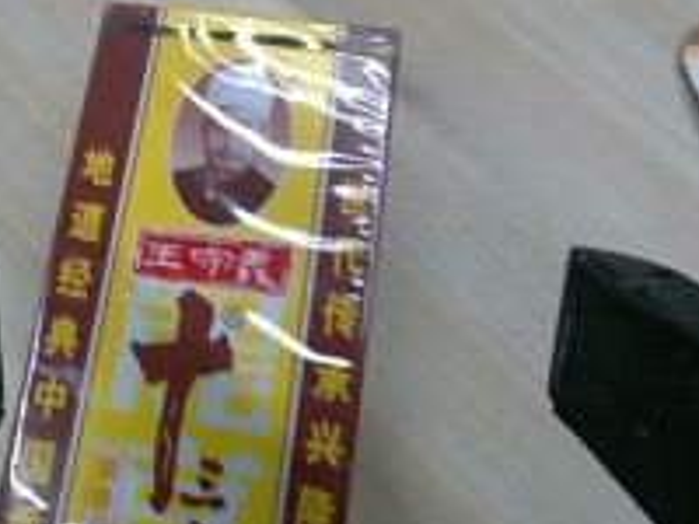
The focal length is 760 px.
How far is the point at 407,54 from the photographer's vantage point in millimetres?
173

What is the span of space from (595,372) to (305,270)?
54 mm

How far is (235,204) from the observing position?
5.38 inches

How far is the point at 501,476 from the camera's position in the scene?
153 millimetres

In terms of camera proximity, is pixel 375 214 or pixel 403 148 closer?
pixel 375 214

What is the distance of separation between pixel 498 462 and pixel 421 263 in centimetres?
4.1

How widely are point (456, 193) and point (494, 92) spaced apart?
0.025m

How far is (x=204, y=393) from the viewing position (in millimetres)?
128

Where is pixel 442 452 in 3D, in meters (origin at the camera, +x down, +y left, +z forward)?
(0.037, -0.017, 0.153)

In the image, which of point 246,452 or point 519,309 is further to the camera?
point 519,309

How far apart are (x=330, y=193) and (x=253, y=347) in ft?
0.102

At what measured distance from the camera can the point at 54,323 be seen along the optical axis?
128mm

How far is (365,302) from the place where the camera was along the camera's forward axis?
135mm

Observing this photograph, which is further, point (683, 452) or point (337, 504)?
point (337, 504)

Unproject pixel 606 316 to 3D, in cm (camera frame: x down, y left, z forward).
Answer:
(0.6, -2.9, 9.4)

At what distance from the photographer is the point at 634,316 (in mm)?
90

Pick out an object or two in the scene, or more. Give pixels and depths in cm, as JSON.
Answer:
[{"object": "yellow-and-red packet", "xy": [204, 347], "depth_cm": 13.0}]

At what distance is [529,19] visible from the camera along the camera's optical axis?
0.582ft
